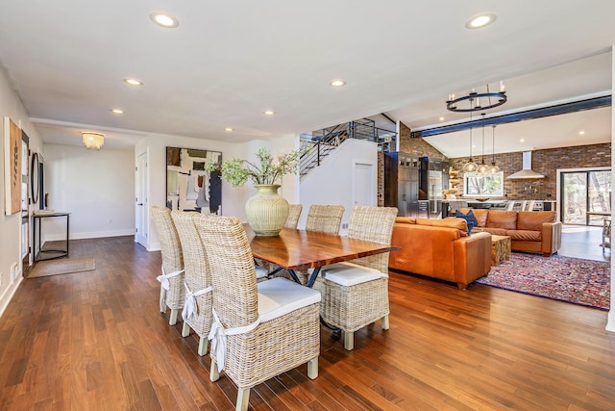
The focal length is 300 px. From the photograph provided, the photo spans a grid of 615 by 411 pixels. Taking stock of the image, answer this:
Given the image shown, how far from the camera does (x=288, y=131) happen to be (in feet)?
19.1

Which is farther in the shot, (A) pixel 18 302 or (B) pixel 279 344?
(A) pixel 18 302

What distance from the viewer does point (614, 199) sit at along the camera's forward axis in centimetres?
245

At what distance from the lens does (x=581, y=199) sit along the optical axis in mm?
9914

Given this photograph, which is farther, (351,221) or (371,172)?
(371,172)

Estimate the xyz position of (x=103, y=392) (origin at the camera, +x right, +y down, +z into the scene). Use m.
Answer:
(-1.19, 1.08, 1.75)

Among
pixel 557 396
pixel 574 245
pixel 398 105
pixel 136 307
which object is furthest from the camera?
pixel 574 245

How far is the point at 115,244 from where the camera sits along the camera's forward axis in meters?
6.68

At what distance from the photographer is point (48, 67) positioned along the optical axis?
9.21ft

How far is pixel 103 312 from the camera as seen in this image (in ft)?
9.54

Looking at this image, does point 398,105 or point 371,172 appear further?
point 371,172

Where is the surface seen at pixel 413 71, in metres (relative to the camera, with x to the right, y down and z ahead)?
(1.03, -1.30, 2.93)

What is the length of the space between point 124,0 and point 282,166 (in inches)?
66.5

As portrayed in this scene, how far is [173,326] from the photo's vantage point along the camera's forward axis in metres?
2.61

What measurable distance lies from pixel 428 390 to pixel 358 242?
1.09 metres

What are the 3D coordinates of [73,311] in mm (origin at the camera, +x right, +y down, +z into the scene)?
(-2281, 1030, 2934)

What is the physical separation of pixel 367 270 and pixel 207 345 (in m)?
1.33

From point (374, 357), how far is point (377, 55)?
239 centimetres

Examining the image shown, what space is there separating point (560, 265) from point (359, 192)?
14.5 ft

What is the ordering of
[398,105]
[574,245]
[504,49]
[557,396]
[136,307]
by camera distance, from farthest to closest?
[574,245]
[398,105]
[136,307]
[504,49]
[557,396]

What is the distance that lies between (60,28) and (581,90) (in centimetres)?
868

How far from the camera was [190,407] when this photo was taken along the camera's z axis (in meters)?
1.62

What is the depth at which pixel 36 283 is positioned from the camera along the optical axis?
381 centimetres
